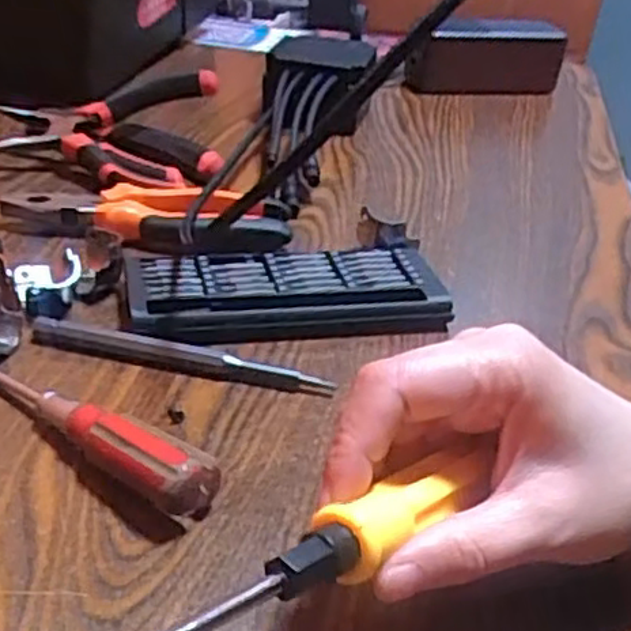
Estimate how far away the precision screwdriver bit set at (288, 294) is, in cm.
42.5
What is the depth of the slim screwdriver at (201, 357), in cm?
37.2
